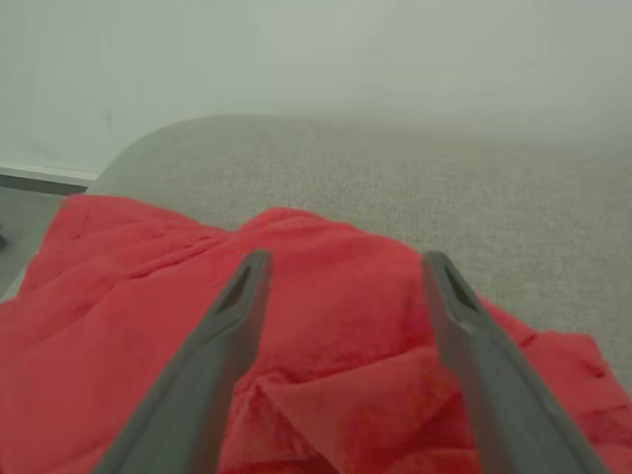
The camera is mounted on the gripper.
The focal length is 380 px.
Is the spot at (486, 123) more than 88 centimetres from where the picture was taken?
No.
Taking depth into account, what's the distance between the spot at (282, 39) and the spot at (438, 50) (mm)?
153
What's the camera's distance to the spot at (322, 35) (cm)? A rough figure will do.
36
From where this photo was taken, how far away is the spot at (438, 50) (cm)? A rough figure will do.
35
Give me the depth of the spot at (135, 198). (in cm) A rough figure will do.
19
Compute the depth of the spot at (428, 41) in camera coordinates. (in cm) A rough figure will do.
35
